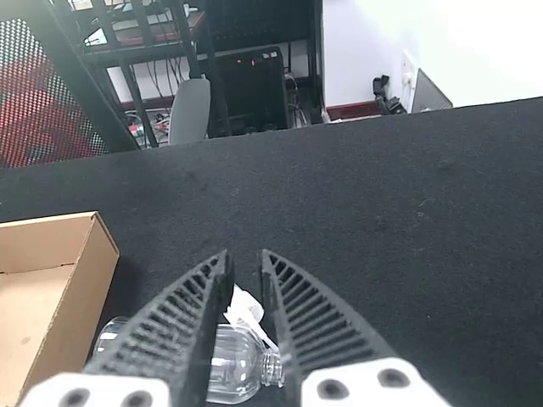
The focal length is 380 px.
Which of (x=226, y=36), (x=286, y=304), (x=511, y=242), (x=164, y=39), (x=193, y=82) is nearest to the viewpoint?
(x=286, y=304)

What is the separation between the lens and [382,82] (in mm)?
1412

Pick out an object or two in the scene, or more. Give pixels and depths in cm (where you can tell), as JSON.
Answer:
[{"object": "box", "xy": [42, 287], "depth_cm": 31.2}, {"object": "bottle", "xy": [213, 362]}]

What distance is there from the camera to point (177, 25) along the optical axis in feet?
3.357

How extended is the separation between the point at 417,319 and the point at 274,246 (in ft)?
0.382

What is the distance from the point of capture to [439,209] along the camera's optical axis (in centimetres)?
31.2

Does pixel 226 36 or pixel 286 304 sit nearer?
pixel 286 304

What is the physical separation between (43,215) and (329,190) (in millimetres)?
283

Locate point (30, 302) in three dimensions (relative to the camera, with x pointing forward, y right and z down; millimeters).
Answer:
(303, -185, 81)

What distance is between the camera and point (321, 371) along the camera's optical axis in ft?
0.266

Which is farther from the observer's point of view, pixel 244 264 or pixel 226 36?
pixel 226 36

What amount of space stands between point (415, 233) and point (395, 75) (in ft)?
3.891

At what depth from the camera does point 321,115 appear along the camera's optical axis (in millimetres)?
1581

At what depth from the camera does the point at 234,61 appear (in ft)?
4.794

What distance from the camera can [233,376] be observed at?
0.693 ft

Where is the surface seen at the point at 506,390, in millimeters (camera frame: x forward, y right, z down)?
(205, 129, 103)

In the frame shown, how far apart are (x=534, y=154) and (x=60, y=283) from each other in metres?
0.422

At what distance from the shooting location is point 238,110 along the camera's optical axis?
1574 millimetres
